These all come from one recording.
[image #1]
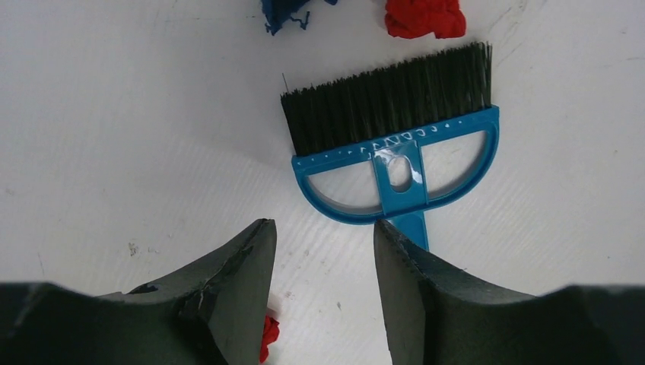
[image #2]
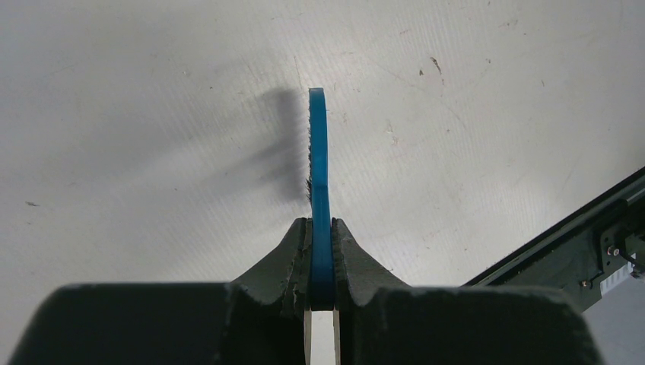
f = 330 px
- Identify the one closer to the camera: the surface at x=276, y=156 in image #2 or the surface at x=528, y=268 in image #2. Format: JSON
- {"value": "surface at x=276, y=156 in image #2"}
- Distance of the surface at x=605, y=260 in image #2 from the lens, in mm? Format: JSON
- {"value_mm": 441}
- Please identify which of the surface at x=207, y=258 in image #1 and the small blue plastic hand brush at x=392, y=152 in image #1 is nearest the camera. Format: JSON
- {"value": "surface at x=207, y=258 in image #1"}
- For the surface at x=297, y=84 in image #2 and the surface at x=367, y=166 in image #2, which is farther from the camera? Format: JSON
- {"value": "surface at x=367, y=166 in image #2"}
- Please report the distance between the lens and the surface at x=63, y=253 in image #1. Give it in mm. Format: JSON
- {"value_mm": 188}
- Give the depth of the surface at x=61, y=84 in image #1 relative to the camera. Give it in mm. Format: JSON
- {"value_mm": 150}
